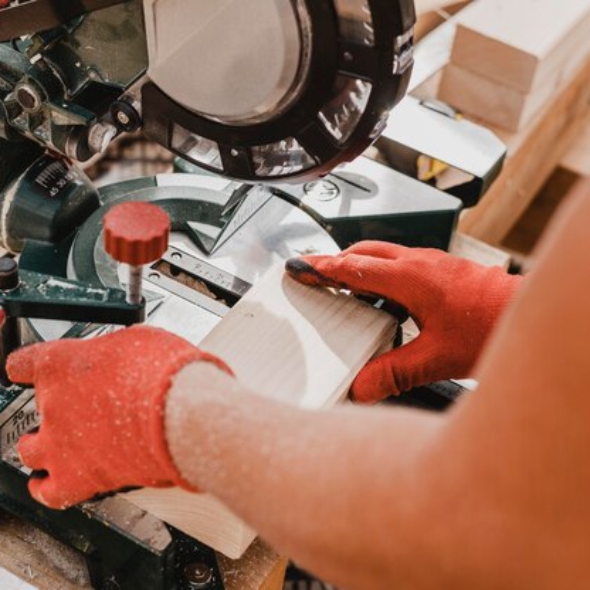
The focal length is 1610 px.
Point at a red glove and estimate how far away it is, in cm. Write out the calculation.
Position in the image: (427, 298)
Edges: (288, 261), (487, 335)
Span in pixels = √((487 - 288)² + (335 - 261)²) = 212 px
True span ≈ 15.1 cm
Depth = focal length · true span / span in pixels = 1610 · 15.1 / 212 = 114.7 cm
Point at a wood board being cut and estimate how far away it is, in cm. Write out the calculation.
Position in the image: (284, 370)
Edges: (182, 529), (332, 291)
Span in pixels = √((332 - 182)² + (529 - 291)²) = 281 px
True span ≈ 19.5 cm
Depth = focal length · true span / span in pixels = 1610 · 19.5 / 281 = 111.7 cm
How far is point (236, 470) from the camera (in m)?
0.895
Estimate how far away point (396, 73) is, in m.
1.035
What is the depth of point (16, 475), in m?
1.101
